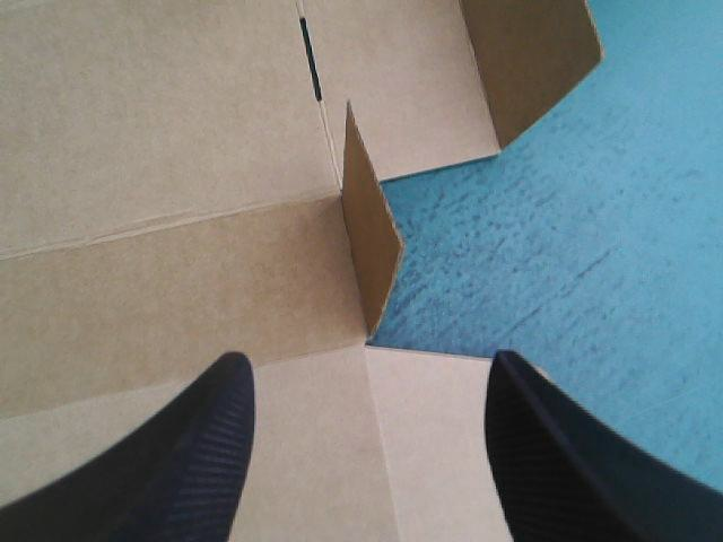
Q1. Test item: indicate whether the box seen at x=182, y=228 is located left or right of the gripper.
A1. Left.

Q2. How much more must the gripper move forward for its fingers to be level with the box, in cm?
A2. About 22.4 cm.

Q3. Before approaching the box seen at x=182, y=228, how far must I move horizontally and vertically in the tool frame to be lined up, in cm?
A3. Left: 11.2 cm, down: 4.0 cm.

